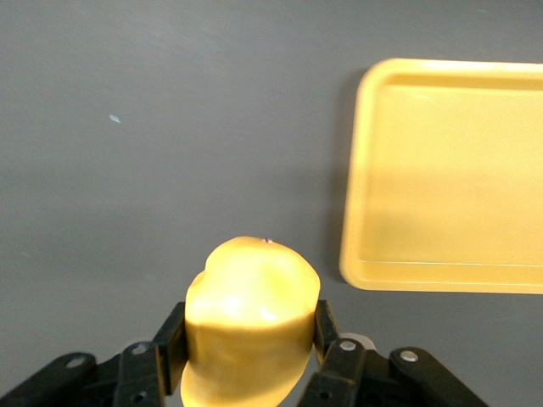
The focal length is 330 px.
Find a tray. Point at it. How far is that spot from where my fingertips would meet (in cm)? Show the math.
Where the fingertips would meet: at (253, 331), depth: about 16.4 cm
Tray: at (444, 203), depth: about 39.5 cm
Forward = object depth - fingertip depth = 39.5 - 16.4 = 23.1 cm
Right of the fingertips: about 21.5 cm
Down from the fingertips: about -6.6 cm
Total distance = sqrt(forward^2 + right^2 + down^2) = sqrt(23.1^2 + 21.5^2 + (-6.6)^2) = 32.2 cm
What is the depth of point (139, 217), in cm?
40.1
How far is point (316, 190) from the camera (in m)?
0.39
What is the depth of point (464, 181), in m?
0.39
